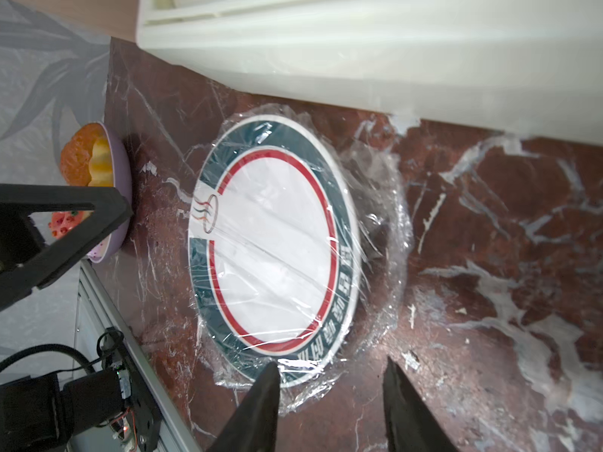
side shift to align with the plastic wrap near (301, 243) (mm):
left 21
remaining stroke from the jaw tips to the plastic wrap (mm):
93
